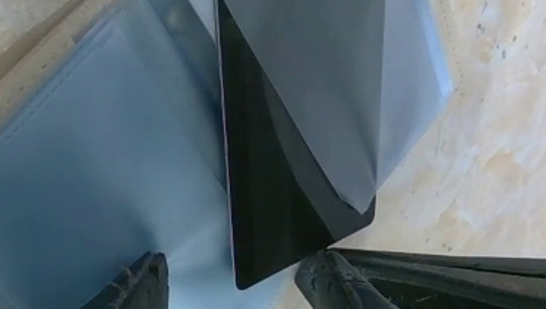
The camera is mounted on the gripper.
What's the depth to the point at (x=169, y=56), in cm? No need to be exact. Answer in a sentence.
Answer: The distance between the lens and the point at (x=169, y=56) is 14 cm.
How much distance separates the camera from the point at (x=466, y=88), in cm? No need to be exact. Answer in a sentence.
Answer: The range from the camera to the point at (x=466, y=88) is 23 cm.
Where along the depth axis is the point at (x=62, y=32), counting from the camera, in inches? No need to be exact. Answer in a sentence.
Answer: Relative to the camera, the point at (x=62, y=32) sits at a depth of 5 in.
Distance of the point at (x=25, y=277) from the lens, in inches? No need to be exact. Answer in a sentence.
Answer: The distance between the lens and the point at (x=25, y=277) is 5 in.
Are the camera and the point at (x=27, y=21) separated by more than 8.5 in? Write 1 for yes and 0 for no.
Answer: 0
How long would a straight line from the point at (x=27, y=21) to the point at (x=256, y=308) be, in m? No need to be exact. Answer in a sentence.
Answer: The point at (x=27, y=21) and the point at (x=256, y=308) sit about 0.10 m from each other.
